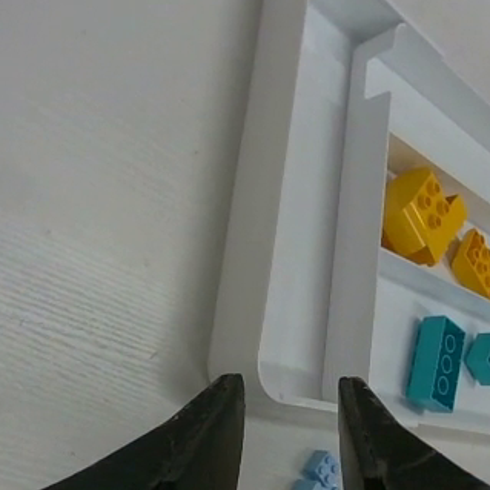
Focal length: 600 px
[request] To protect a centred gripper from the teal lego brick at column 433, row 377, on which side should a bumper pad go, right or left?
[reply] right
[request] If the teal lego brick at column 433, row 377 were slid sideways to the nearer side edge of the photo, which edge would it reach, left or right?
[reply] right
